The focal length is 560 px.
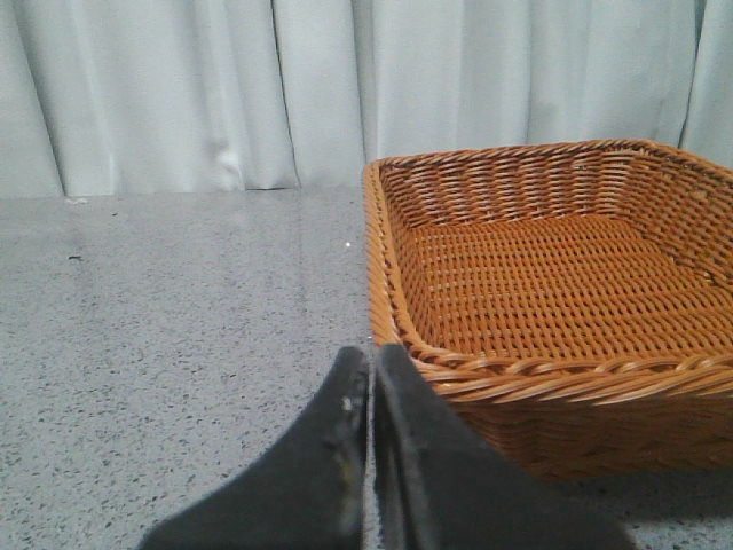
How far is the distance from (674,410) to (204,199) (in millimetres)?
545

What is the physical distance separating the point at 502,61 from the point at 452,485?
600mm

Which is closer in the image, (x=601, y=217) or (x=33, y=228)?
(x=601, y=217)

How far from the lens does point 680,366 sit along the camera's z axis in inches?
6.80

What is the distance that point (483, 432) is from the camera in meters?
0.19

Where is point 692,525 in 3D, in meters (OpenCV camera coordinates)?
(0.113, 0.095, 0.197)

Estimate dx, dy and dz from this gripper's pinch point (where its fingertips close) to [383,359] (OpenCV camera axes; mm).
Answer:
(3, -13, -12)

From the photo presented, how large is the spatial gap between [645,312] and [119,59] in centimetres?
56.8

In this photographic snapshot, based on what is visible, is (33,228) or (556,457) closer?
(556,457)

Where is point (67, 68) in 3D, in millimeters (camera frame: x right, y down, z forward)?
(-331, -203, 629)

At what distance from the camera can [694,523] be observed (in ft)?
0.65

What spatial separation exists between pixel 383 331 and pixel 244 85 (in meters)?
0.48

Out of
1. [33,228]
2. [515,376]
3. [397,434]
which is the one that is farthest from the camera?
[33,228]

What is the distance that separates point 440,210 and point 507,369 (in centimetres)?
30.5

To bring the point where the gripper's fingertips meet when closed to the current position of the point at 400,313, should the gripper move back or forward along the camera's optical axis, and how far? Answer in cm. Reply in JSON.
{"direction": "forward", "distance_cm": 9.3}

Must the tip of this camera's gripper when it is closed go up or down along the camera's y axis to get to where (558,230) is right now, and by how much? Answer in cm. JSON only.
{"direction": "up", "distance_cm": 4.9}

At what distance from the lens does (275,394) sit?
282mm

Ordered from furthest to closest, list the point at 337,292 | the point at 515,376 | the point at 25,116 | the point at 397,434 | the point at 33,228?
the point at 25,116
the point at 33,228
the point at 337,292
the point at 515,376
the point at 397,434

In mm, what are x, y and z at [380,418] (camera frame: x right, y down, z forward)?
(2, 27, 91)

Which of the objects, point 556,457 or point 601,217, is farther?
point 601,217

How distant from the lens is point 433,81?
0.61m

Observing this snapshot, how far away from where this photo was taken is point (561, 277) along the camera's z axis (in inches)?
14.35

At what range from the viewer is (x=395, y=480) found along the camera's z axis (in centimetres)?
7.0

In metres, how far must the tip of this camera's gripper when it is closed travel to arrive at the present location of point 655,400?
0.10

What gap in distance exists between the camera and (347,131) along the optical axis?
0.63 metres

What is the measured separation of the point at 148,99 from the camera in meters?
0.63

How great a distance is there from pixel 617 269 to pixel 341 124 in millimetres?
354
